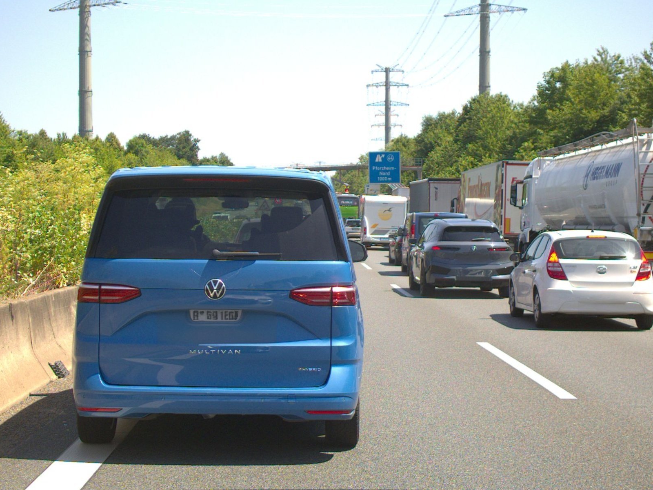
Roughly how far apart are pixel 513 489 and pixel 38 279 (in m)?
5.42

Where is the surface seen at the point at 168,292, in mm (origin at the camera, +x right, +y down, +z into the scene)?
(-966, 289, 8541)

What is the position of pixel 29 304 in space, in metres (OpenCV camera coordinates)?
(-2.64, 0.53, 12.41)

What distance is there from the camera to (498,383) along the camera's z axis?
13.6 meters

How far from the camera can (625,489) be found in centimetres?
822

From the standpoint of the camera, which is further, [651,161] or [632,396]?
[651,161]

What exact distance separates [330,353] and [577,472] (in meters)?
1.74

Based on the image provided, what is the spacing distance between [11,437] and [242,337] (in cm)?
212

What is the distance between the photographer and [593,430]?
10.5m

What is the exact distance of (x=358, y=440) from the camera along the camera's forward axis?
862 centimetres

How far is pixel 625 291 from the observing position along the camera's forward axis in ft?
66.7

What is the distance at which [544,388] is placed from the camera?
13.3m

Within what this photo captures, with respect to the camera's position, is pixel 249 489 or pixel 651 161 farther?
pixel 651 161

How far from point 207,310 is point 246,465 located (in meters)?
1.01

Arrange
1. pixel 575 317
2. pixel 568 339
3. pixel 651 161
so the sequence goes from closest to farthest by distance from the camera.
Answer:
pixel 568 339
pixel 575 317
pixel 651 161

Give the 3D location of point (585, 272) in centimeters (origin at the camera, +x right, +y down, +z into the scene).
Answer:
(377, 40, 2048)

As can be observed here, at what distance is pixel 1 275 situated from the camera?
12.0 metres

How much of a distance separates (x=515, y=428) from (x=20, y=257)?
5.13m

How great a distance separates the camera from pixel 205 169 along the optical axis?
368 inches

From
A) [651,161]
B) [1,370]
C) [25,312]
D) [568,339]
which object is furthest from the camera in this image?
[651,161]

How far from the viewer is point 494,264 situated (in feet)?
96.3

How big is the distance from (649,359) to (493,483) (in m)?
8.43

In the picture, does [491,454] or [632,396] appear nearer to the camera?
[491,454]
